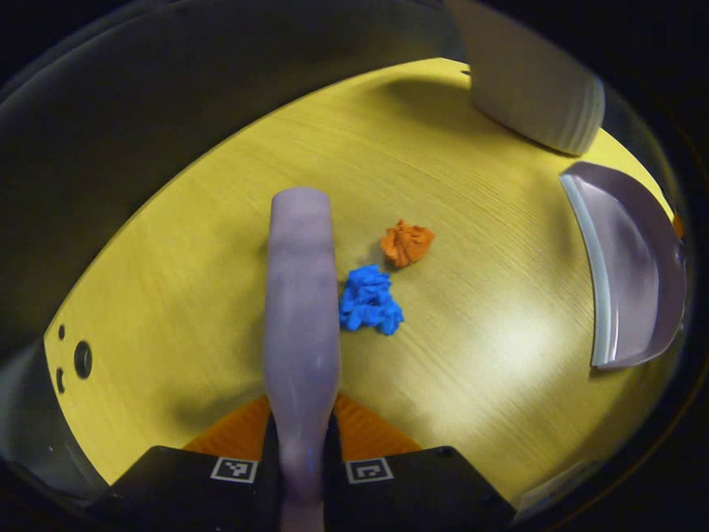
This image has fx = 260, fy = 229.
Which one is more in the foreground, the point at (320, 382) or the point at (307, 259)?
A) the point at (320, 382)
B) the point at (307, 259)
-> A
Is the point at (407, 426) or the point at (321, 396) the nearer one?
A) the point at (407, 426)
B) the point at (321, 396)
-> B
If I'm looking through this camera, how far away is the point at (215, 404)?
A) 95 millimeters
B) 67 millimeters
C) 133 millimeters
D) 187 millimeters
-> C
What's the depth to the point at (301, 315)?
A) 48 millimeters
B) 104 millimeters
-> B
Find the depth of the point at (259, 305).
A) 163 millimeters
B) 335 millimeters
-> A
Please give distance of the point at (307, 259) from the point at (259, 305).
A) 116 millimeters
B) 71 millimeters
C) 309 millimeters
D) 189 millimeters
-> B
